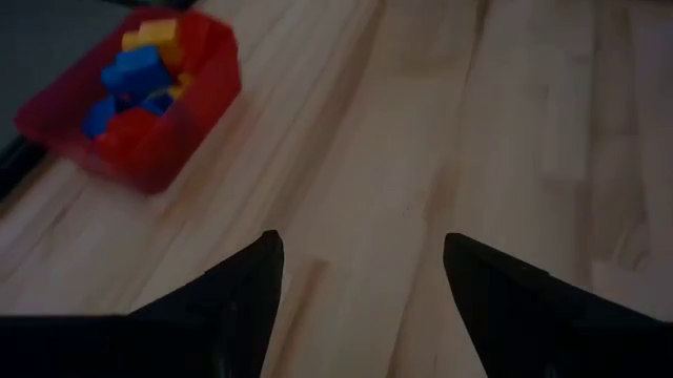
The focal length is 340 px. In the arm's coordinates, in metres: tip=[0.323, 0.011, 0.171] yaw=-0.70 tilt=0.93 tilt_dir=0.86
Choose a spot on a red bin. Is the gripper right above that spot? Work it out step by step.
Red bin: at (158, 105)
Going straight down, the gripper lands at: (351, 345)
Error right in the image: about -0.178 m
Error up in the image: about 0.197 m
Image right, in the arm's axes = (cos(yaw), sin(yaw)) = (cos(-0.70), sin(-0.70)) = (0.765, -0.644)
Image up, in the arm's axes = (-sin(yaw), cos(yaw)) = (0.644, 0.765)
Move = error right * image right + error up * image up = -0.178 * (0.765, -0.644) + 0.197 * (0.644, 0.765) = (-0.009, 0.265) m
New position = tip + move = (0.323, 0.011) + (-0.009, 0.265) = (0.314, 0.276) m
Length of the move = sqrt((-0.009)^2 + 0.265^2) = 0.265 m
Lined up (within 0.02 m)? 0.265 >= 0.02, so no
